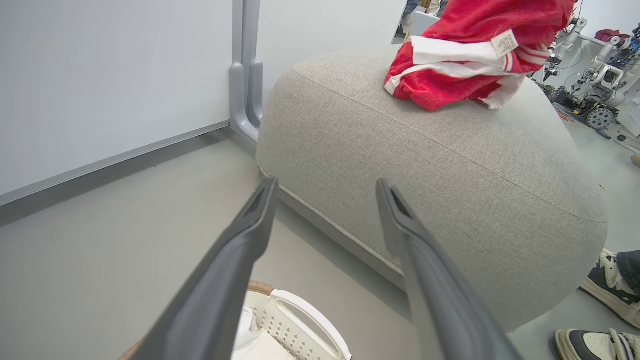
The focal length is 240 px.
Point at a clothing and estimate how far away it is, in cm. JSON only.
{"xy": [465, 59], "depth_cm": 30.8}
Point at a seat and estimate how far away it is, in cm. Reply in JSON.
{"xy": [425, 164], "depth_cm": 31.8}
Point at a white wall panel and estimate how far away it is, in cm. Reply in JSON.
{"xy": [100, 90], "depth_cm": 40.9}
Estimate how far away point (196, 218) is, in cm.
51.1
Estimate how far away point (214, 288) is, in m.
0.060
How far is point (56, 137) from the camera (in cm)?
38.9
